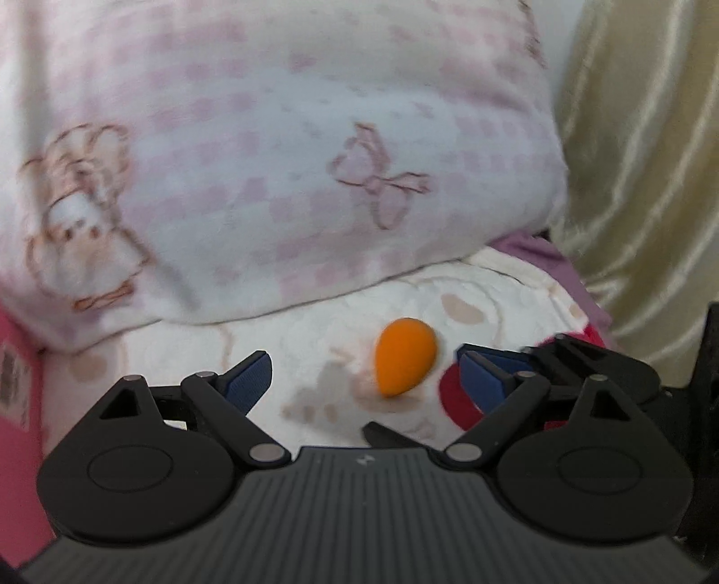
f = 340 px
[INFO] far object the spot at (x=443, y=172) vs the spot at (x=122, y=506): The spot at (x=443, y=172)
[INFO] how much farther the spot at (x=478, y=34) is than the spot at (x=265, y=481): 17.0 cm
[INFO] sensor-to-spot at (x=429, y=134) distance: 23.4 cm
[INFO] distance camera to the spot at (x=305, y=212): 22.0 cm
